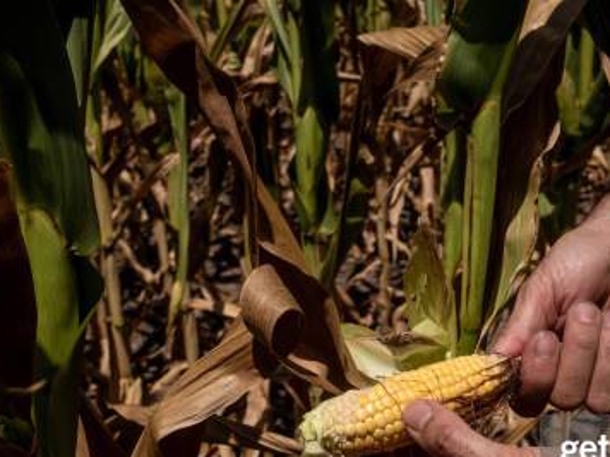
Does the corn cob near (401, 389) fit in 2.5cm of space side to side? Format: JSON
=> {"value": false}
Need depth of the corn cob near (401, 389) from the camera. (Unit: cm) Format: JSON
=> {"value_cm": 108.3}
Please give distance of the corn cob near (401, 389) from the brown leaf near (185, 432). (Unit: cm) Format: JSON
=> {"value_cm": 14.7}
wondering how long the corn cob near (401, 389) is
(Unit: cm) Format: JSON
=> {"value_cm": 14.9}
